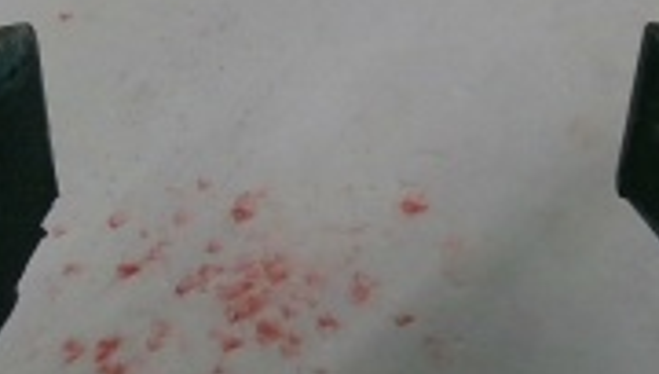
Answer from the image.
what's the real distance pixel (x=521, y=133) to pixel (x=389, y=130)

Best guess: 2.5 centimetres.

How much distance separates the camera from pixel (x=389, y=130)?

Around 15.5 centimetres.

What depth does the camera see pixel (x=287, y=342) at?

Roughly 13.9 centimetres from the viewpoint.

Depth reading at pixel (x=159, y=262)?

Around 15.2 centimetres.

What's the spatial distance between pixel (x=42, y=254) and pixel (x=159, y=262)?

My estimate is 2.6 centimetres.

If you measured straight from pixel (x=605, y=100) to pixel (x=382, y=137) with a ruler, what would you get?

Around 4.2 centimetres.

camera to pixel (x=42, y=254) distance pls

The depth is 15.8 centimetres.

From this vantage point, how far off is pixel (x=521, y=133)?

Estimated at 14.8 centimetres.

